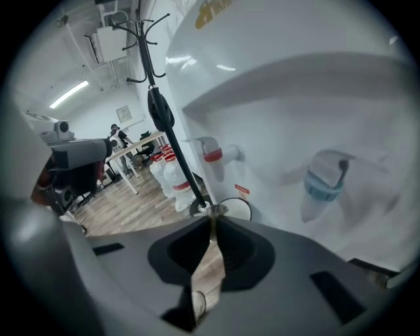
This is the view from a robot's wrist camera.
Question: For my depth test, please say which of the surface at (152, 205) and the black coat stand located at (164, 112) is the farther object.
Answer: the surface at (152, 205)

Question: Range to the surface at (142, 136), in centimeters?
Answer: about 316.8 centimeters

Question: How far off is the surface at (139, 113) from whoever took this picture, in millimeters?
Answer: about 2942 millimeters

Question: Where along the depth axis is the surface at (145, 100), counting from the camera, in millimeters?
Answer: about 2009 millimeters

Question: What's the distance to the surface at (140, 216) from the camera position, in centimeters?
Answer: about 98.1 centimeters

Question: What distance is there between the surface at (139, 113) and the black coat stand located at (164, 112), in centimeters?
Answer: about 381.4 centimeters

